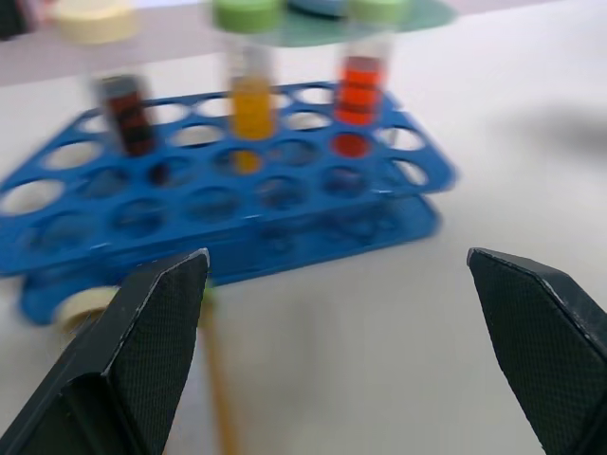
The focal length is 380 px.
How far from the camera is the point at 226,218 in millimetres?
184

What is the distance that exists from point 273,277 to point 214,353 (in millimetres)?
53

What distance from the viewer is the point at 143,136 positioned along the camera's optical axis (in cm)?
21.1

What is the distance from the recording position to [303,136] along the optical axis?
0.236 meters

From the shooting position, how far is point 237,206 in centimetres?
19.0

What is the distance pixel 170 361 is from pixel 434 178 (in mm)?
180

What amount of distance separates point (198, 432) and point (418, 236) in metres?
0.161

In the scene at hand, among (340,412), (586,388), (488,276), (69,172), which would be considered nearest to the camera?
(586,388)

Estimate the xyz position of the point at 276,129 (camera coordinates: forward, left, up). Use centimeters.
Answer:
(24.0, 1.8, 6.4)

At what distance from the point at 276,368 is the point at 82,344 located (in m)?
0.127

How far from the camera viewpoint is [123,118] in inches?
7.93

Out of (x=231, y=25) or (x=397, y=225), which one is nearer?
(x=231, y=25)

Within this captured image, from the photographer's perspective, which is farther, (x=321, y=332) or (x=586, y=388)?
(x=321, y=332)

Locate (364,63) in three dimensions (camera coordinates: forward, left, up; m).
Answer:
(0.219, -0.035, 0.097)

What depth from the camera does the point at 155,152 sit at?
0.219 meters

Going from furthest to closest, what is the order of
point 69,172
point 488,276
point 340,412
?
point 69,172
point 340,412
point 488,276

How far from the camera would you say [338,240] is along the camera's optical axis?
0.744 ft

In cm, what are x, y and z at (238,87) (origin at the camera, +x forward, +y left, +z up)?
(21.6, 3.8, 8.2)

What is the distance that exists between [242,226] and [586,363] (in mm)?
145

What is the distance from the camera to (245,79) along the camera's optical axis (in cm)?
21.1

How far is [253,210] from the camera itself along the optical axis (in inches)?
7.35

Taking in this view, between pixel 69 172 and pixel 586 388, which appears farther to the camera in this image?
pixel 69 172

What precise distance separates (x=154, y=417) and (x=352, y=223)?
18.3 cm
